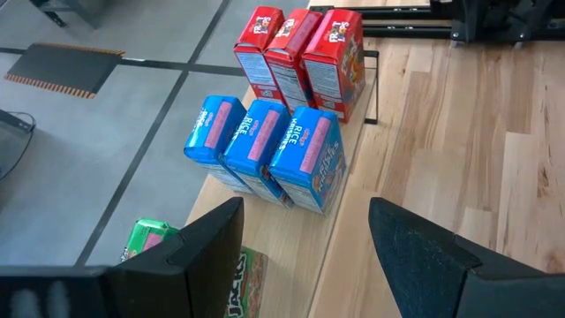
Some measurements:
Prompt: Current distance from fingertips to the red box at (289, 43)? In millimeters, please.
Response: about 250 millimeters

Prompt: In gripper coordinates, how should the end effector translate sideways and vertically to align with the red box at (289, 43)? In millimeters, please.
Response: left by 6 millimeters, up by 70 millimeters

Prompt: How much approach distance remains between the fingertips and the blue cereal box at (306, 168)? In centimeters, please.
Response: about 13.3 centimeters

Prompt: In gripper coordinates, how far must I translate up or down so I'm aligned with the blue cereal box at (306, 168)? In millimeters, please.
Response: down by 34 millimeters

